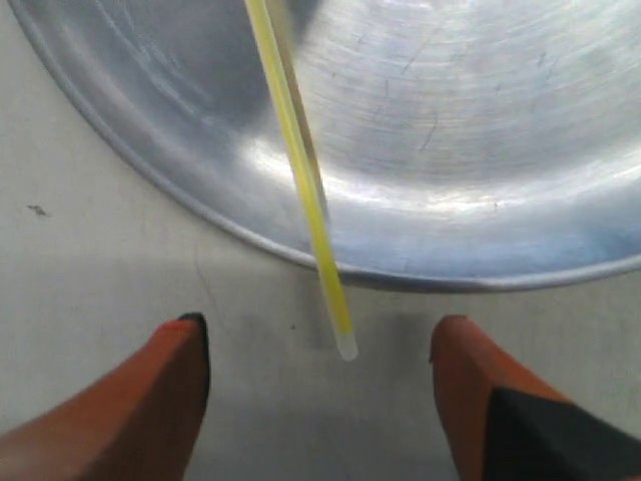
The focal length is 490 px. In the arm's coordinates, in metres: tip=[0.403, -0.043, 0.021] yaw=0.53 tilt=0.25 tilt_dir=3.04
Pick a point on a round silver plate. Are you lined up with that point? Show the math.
Round silver plate: pixel (477, 124)
Where the gripper would land: (342, 307)
Gap right in the image ≈ 0.034 m
Gap up in the image ≈ 0.053 m
Image right, in the arm's axes = (cos(yaw), sin(yaw)) = (cos(0.53), sin(0.53)) = (0.863, 0.506)
Image up, in the arm's axes = (-sin(yaw), cos(yaw)) = (-0.506, 0.863)
Move = gap right × image right + gap up × image up = 0.034 × (0.863, 0.506) + 0.053 × (-0.506, 0.863) = (0.003, 0.063) m
Target = tip + move = (0.403, -0.043) + (0.003, 0.063) = (0.406, 0.020) m
Distance to move = √(0.003² + 0.063²) = 0.063 m
Lined up (within 0.02 m)? 0.063 ≥ 0.02, so no
